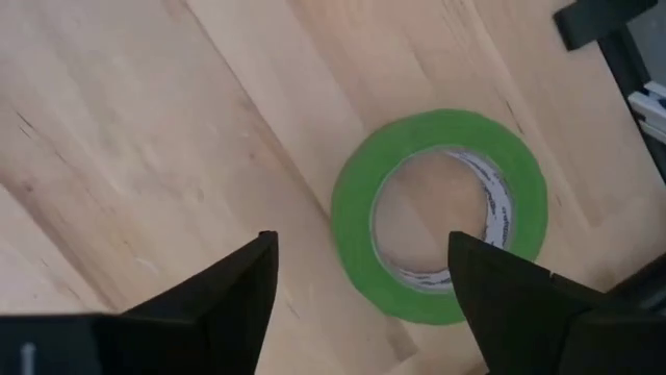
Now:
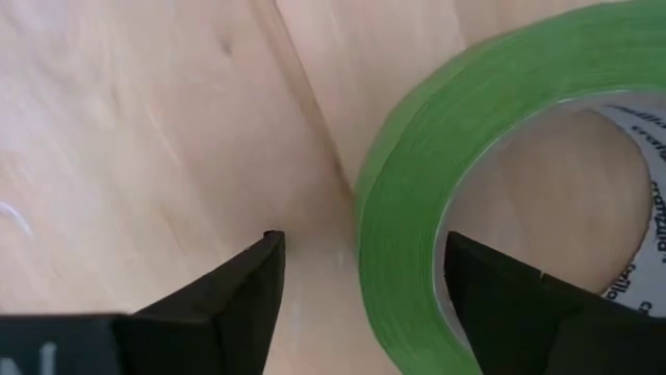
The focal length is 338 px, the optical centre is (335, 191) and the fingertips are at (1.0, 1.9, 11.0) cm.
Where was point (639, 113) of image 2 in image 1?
[452, 151]
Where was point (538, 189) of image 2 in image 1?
[425, 194]
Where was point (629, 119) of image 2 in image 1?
[454, 153]
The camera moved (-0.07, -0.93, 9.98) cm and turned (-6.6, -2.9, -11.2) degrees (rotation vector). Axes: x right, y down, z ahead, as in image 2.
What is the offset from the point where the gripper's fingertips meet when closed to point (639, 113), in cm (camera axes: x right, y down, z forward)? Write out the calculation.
Same point in image 1: (452, 151)
Lens distortion: small
Without the rotation = (452, 151) rotated by (6.6, 2.9, 11.2) degrees = (483, 136)
Disparity in x = 483 − 639 = -156 px
Pixels from centre = 483 − 335 = 148 px
Depth = (focal length × move right − pixels from centre × move ahead) / disparity = (338 × (-0.07) − 148 × 9.98) / (-156) = (-23.66 − 1477.04) / (-156) = -1500.7 / (-156) = 9.6 cm
Right of the camera ≈ 8.8 cm
Down from the camera ≈ -2.3 cm
From the fingertips = (right, down, depth) − fingertips = (8.8, -2.3, 9.6) − (1.0, 1.9, 11.0) = (7.8, -4.2, -1.4) cm
Between the fingers? no
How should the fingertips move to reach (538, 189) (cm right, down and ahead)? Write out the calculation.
Same point in image 1: (425, 194)
Lens distortion: small
Without the rotation = (425, 194) rotated by (6.6, 2.9, 11.2) degrees = (445, 174)
Disparity in x = 445 − 538 = -93 px
Pixels from centre = 445 − 335 = 110 px
Depth = (focal length × move right − pixels from centre × move ahead) / disparity = (338 × (-0.07) − 110 × 9.98) / (-93) = (-23.66 − 1097.8) / (-93) = -1121.46 / (-93) = 12.1 cm
Right of the camera = (x − centre x) × depth / focal length = (538 − 335) × 12.1 / 338 = 7.3 cm
Down from the camera = (y − centre y) × depth / focal length = (189 − 191) × 12.1 / 338 = -0.1 cm
From the fingertips = (right, down, depth) − fingertips = (7.3, -0.1, 12.1) − (1.0, 1.9, 11.0) = (6.3, -2.0, 1.1) cm
Between the fingers? no
